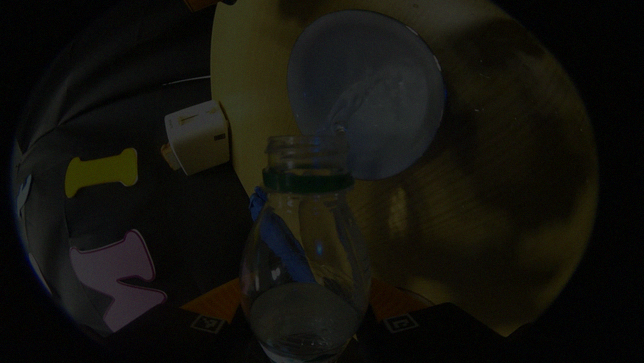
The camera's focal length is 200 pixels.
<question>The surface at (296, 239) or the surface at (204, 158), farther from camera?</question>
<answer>surface at (204, 158)</answer>
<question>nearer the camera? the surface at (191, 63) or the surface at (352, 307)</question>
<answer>surface at (352, 307)</answer>
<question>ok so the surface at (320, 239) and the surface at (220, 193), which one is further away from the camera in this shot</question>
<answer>surface at (220, 193)</answer>
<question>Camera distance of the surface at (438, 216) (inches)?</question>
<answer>5.1</answer>
